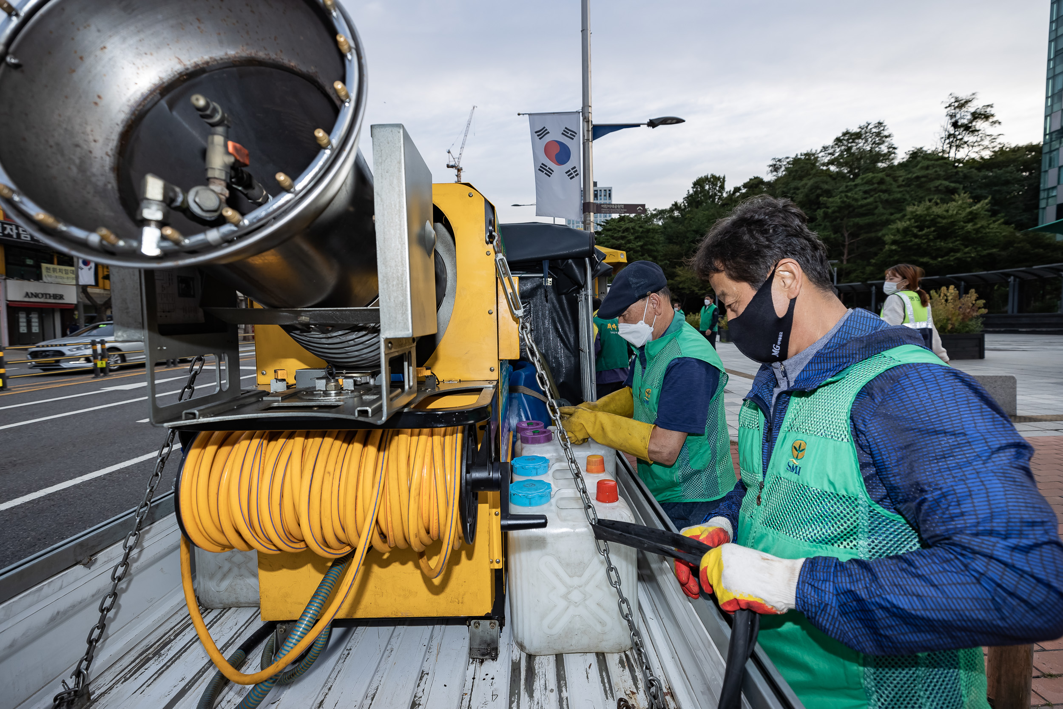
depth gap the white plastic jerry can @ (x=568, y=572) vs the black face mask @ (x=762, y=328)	29.7 cm.
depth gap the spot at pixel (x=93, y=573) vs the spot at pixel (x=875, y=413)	45.4 cm.
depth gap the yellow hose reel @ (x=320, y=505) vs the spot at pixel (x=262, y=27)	18.6 cm.
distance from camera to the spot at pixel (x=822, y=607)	78.0 cm.
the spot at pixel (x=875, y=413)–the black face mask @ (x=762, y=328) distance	25.7 cm.
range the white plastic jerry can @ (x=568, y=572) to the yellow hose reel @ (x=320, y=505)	56.8 cm.
